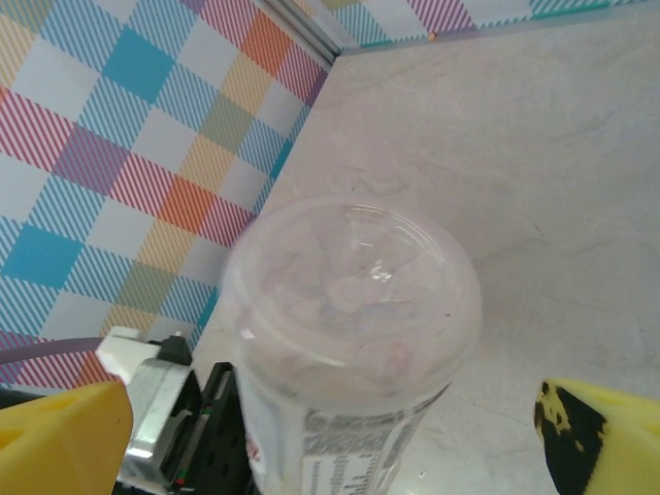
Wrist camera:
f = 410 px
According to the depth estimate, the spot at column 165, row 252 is 76 cm from the camera.
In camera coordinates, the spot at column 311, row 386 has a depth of 9 cm.
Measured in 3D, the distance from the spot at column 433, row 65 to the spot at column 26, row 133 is 61 cm.
